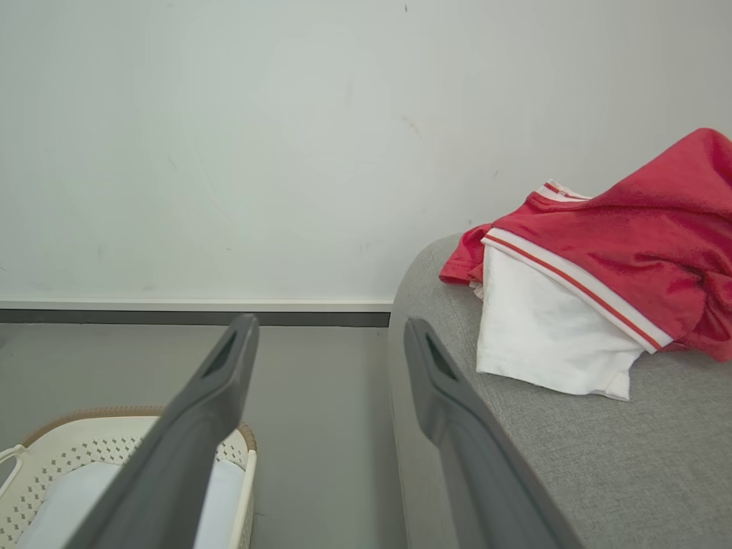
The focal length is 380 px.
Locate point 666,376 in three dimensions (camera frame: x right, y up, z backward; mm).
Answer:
(198, -67, -251)

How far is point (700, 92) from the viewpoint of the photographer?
0.641 m

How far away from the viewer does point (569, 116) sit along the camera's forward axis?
656 mm

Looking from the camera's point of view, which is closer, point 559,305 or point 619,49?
point 559,305

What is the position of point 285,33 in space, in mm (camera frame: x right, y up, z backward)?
(-125, 369, -584)

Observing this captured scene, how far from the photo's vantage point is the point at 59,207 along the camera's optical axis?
695 mm

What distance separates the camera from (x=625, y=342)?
25.4 centimetres

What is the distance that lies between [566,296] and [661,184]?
0.091m

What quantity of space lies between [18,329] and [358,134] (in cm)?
91.0

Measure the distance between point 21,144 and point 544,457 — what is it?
921mm

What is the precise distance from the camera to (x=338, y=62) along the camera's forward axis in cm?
60.5

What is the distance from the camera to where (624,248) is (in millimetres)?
256

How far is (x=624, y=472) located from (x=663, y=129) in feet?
2.252

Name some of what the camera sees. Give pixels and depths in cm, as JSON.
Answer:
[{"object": "cream basket", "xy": [69, 451], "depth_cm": 43.7}, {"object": "grey seat", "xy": [672, 457], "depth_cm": 20.6}]

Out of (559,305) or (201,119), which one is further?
(201,119)

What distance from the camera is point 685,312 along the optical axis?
243 mm

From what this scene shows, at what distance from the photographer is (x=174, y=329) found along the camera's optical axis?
826mm
